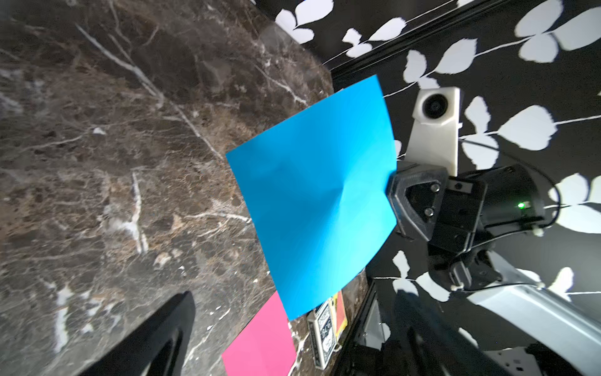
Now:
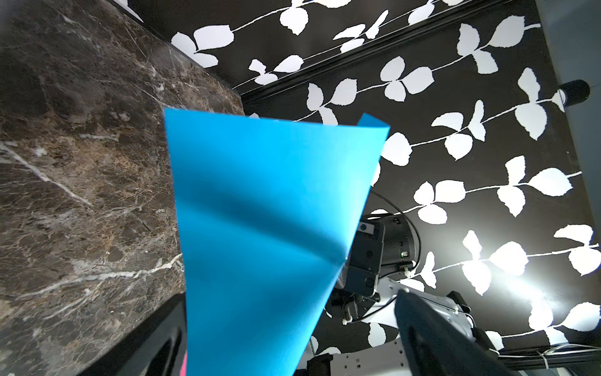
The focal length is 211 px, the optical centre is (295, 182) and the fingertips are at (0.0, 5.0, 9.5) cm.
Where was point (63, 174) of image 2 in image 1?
[207, 133]
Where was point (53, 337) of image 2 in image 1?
[202, 251]
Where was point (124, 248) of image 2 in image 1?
[241, 198]
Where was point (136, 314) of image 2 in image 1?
[247, 251]
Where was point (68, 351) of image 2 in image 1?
[209, 263]
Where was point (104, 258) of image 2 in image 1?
[229, 202]
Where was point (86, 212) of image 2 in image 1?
[219, 164]
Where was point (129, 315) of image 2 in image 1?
[243, 251]
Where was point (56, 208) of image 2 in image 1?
[203, 157]
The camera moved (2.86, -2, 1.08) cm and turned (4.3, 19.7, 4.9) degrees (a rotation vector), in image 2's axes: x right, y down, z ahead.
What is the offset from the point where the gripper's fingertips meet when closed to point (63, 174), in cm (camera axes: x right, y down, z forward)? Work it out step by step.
Match in image 1: (207, 133)
Lens distortion: small
With the camera's turn undone = (207, 133) rotated by (-4.3, -19.7, -4.9) degrees = (101, 153)
Parallax in x = 101 - 63 = 38 px
Pixels from centre = 101 - 295 = -194 px
Depth = (focal length × move right - pixels from centre × move ahead) / parallax = (211 × 2.86 - (-194) × 1.08) / 38 = (603.46 - (-209.52)) / 38 = 812.98 / 38 = 21.4 cm
Right of the camera = (x - centre x) × depth / focal length = (63 - 295) × 21.4 / 211 = -23.5 cm
Down from the camera = (y - centre y) × depth / focal length = (174 - 182) × 21.4 / 211 = -0.8 cm
From the fingertips = (right, down, depth) - fingertips = (-23.5, -0.8, 21.4) - (0.0, 5.0, 9.5) = (-23.5, -5.8, 11.9) cm
Between the fingers? no
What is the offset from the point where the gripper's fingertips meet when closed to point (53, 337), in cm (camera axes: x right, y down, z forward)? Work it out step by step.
Match in image 1: (202, 251)
Lens distortion: small
With the camera's turn undone = (202, 251) rotated by (-4.3, -19.7, -4.9) degrees = (99, 304)
Parallax in x = 99 - 53 = 46 px
Pixels from centre = 99 - 295 = -196 px
Depth = (focal length × move right - pixels from centre × move ahead) / parallax = (211 × 2.86 - (-196) × 1.08) / 46 = (603.46 - (-211.68)) / 46 = 815.14 / 46 = 17.7 cm
Right of the camera ≈ -20.3 cm
Down from the camera ≈ 12.3 cm
From the fingertips = (right, down, depth) - fingertips = (-20.3, 12.3, 17.7) - (0.0, 5.0, 9.5) = (-20.3, 7.3, 8.2) cm
Between the fingers? no
